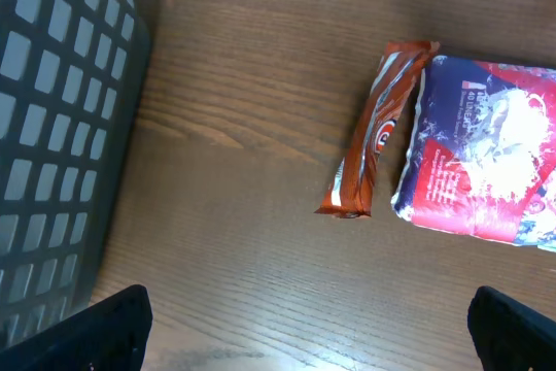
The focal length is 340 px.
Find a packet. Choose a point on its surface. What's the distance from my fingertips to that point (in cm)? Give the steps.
Where the fingertips would meet: at (304, 305), depth ≈ 9.5 cm
Packet: at (348, 200), depth ≈ 26.7 cm
Forward = object depth - fingertip depth = 26.7 - 9.5 = 17.2 cm
Right of the fingertips ≈ 3.3 cm
Down from the fingertips ≈ -2.3 cm
Distance = √(forward² + right² + down²) = √(17.2² + 3.3² + (-2.3)²) = 17.7 cm
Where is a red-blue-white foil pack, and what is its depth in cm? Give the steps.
Location: (489, 187)
Opposite edges: (478, 236), (513, 65)
Apparent size = √((513 - 478)² + (236 - 65)²) = 175 px
Actual size ≈ 13.2 cm
Distance = focal length · actual size / apparent size = 340 · 13.2 / 175 = 25.6 cm
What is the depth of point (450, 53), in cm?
31.2
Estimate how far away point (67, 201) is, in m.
0.264
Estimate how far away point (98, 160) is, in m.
0.293
